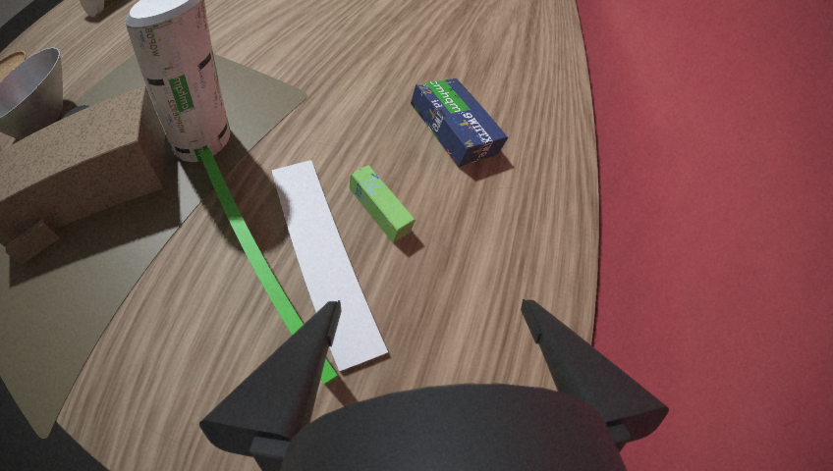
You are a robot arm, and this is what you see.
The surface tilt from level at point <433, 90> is 0°.
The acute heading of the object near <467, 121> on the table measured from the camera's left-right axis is 60°.
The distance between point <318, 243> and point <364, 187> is 5.1 centimeters.
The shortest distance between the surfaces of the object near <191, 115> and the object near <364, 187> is 11.2 centimeters.
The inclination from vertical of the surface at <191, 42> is 0°.
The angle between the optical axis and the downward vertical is 31°.
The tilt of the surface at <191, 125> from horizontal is 90°.
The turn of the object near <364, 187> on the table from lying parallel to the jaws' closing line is 51°.
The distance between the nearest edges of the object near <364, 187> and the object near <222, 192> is 8.3 centimeters.
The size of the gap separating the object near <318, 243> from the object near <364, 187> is 2.1 centimeters.
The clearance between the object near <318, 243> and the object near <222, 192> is 0.3 centimeters.
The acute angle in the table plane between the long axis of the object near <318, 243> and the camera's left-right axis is 65°.
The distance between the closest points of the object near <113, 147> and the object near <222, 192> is 3.8 centimeters.
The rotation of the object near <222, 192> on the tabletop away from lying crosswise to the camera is 52°.
